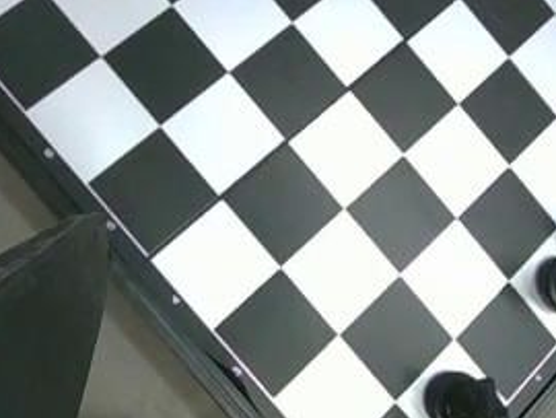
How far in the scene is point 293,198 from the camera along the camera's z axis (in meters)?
0.33

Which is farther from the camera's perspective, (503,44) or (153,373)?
(503,44)

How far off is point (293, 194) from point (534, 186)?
111 millimetres

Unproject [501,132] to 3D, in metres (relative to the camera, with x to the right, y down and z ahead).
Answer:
(0.100, -0.034, 0.351)

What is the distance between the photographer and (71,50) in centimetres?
31.3

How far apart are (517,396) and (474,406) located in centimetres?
4.4

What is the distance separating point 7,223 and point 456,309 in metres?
0.18

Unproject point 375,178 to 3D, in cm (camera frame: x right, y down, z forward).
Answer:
(4.1, -1.3, 33.5)

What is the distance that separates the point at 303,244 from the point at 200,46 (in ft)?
0.29

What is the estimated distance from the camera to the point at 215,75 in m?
0.32

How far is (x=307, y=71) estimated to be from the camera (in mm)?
334

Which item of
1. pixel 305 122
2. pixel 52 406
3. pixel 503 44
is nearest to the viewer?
pixel 52 406

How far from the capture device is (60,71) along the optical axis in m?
0.31

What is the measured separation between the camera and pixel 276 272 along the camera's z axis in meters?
0.32

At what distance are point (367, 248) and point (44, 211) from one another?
0.424 ft

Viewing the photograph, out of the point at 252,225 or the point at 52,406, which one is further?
the point at 252,225

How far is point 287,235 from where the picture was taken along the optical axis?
324 mm

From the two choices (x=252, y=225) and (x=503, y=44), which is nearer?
(x=252, y=225)

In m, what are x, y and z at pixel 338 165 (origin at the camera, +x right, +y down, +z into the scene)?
(0.025, -0.018, 0.332)

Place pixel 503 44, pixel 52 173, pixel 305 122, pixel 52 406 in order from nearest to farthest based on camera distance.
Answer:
pixel 52 406 → pixel 52 173 → pixel 305 122 → pixel 503 44

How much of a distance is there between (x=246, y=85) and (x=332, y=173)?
1.99 inches

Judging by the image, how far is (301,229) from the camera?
0.33 metres

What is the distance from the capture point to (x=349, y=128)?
33.5 cm
